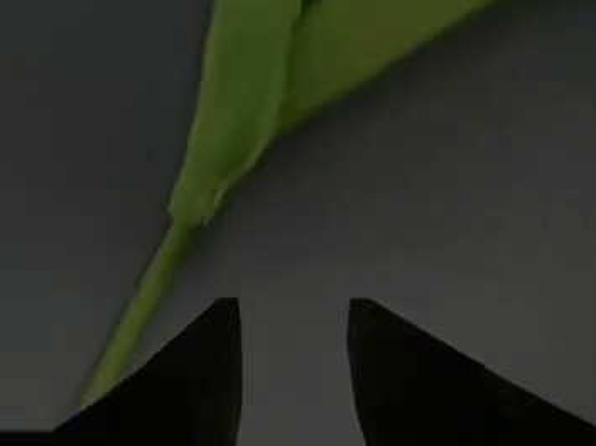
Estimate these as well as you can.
Input: How far off is the bare green stem near (144, 294) from whoever took this picture?
Output: around 12.8 centimeters
Input: Quick one: lateral offset from the jaws to the bare green stem near (144, 294)?
Output: left by 3.4 centimeters
